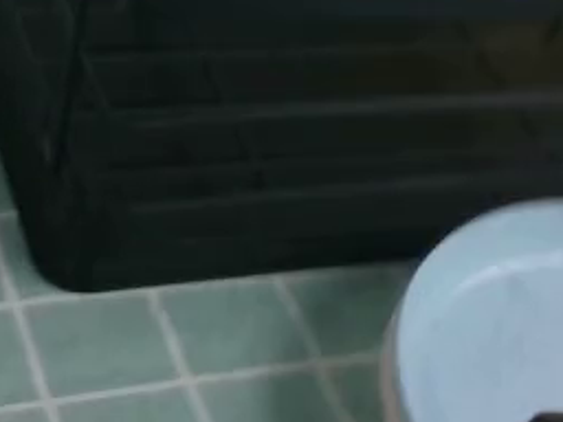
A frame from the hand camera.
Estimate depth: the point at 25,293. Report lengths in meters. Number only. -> 0.450
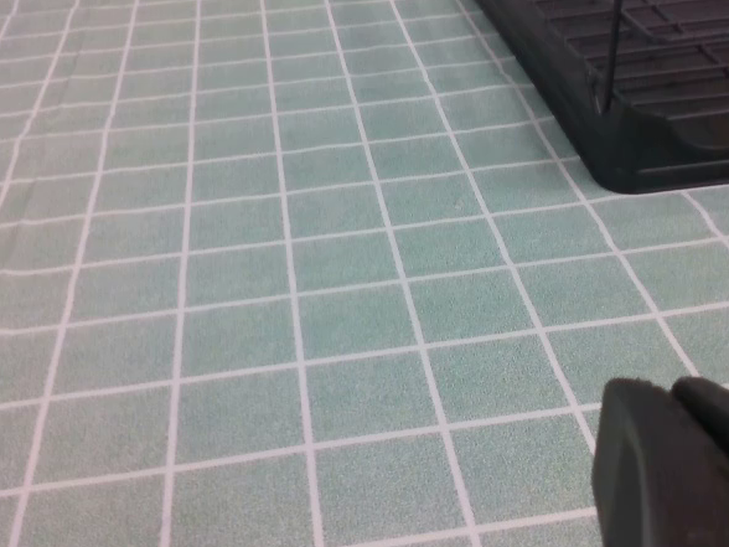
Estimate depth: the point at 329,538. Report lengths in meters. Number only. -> 0.256
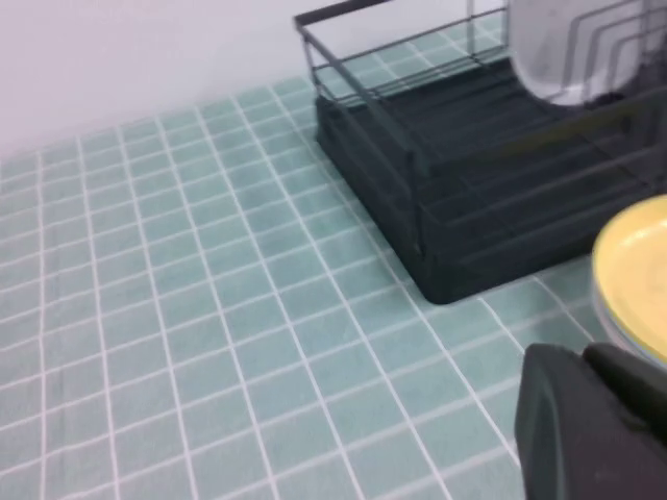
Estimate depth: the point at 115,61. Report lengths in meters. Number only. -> 0.744
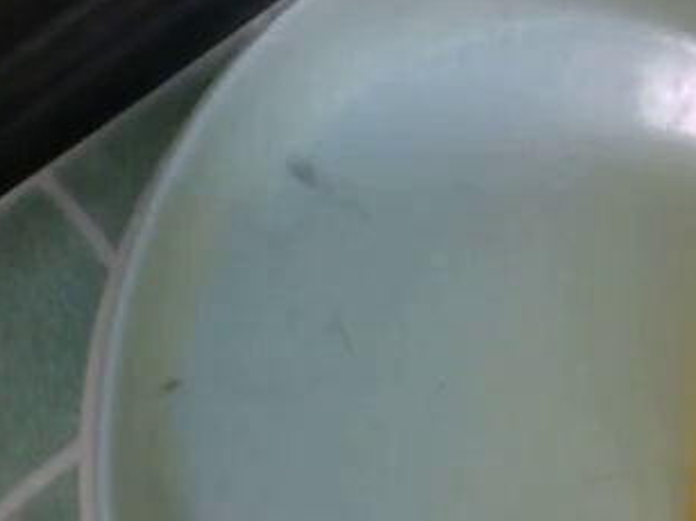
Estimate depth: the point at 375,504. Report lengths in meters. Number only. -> 0.231
